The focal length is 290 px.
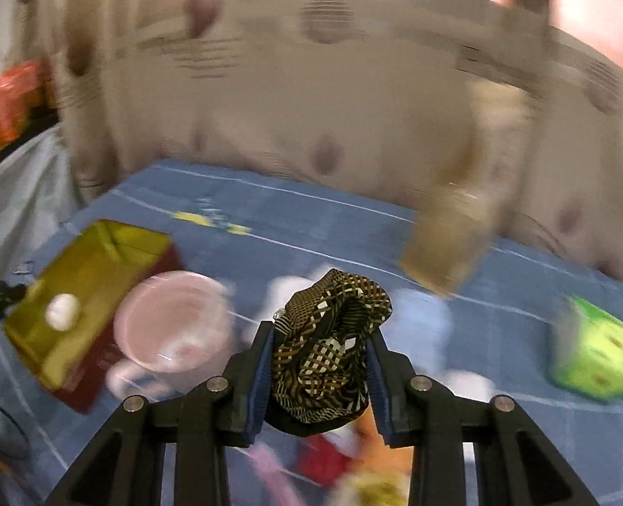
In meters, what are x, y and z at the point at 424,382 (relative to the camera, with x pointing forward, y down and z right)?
(0.075, 0.039, 0.033)

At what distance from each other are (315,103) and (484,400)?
448mm

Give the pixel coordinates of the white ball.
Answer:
(61, 309)

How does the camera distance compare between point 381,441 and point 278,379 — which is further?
point 381,441

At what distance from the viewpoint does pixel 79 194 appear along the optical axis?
664 mm

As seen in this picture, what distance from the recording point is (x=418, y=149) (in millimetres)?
396

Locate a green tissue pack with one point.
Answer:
(592, 349)

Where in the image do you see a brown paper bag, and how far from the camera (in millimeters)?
(451,241), 277 millimeters

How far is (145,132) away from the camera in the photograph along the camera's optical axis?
1.856 ft

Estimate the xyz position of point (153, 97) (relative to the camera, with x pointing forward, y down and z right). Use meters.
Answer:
(0.495, -0.341, -0.350)

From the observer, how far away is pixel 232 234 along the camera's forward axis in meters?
0.40

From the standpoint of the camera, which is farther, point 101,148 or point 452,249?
point 101,148

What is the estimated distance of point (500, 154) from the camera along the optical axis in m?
0.24

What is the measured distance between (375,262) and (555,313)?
27.9 centimetres

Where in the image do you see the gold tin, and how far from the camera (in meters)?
(89, 262), 0.340 meters

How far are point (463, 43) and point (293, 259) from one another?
37.4cm

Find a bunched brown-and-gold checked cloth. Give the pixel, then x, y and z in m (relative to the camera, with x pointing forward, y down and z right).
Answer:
(331, 326), at (0.108, 0.028, 0.008)

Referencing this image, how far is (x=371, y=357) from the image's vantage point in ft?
0.31

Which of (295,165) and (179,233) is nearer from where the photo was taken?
(179,233)

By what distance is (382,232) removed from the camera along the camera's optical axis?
406 millimetres

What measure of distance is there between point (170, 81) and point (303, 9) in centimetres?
31.1

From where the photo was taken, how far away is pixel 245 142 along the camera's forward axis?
50.0 centimetres
